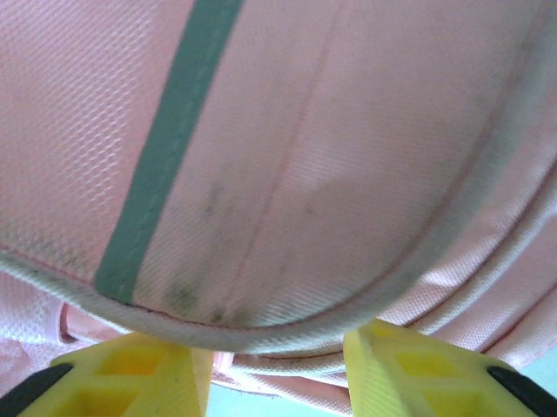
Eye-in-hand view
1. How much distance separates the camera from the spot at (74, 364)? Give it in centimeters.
around 6.5 centimeters
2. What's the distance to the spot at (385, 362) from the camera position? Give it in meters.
around 0.066 meters
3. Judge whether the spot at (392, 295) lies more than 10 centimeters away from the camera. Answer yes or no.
no
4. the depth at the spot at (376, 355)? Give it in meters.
around 0.069 meters
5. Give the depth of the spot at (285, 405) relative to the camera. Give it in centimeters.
around 19.1 centimeters
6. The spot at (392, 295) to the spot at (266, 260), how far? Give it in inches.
around 1.1 inches
